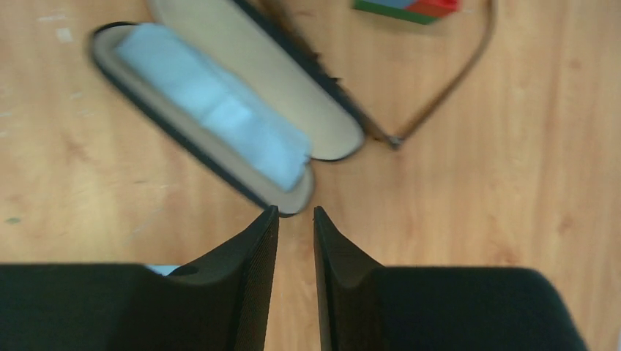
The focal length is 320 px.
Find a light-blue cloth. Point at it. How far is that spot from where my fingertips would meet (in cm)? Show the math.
Where the fingertips would meet: pixel (295, 215), depth ≈ 14.9 cm
Light-blue cloth: pixel (186, 76), depth ≈ 20.2 cm
Ahead = object depth − fingertip depth = 20.2 − 14.9 = 5.3 cm
Right of the fingertips ≈ -7.2 cm
Down from the fingertips ≈ -8.2 cm
Total distance = √(ahead² + right² + down²) = √(5.3² + (-7.2)² + (-8.2)²) = 12.1 cm
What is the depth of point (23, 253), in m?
0.22
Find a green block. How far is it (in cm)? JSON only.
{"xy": [417, 17], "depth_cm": 22.9}
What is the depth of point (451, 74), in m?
0.25
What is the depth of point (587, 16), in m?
0.26
